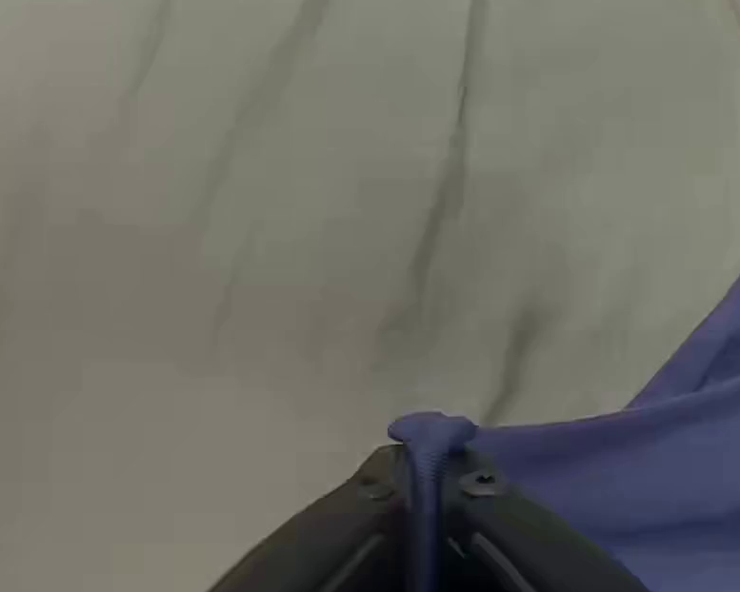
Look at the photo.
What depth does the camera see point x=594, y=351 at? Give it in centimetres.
23.5 cm
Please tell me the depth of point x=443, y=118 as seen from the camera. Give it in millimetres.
303 mm
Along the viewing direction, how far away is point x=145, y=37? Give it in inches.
14.2 in
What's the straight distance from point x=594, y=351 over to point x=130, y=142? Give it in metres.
0.291 m
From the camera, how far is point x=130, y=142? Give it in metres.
0.312 m
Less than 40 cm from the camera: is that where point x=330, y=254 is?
yep
